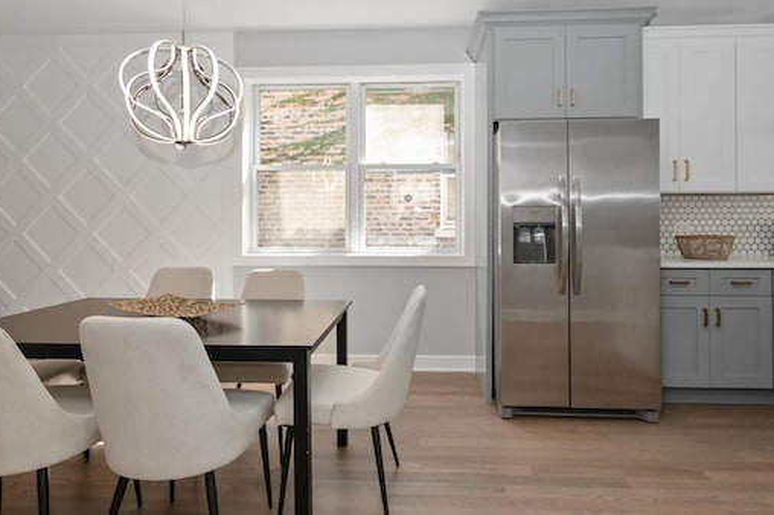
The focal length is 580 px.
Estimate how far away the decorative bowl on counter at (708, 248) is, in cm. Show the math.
Endpoints: (676, 243), (733, 245)
Real span ≈ 36.7 cm
Span in pixels = sqrt((733 - 676)^2 + (245 - 243)^2) = 57 px
Distance from the camera = focal length * real span / span in pixels = 580 * 36.7 / 57 = 373.4 cm
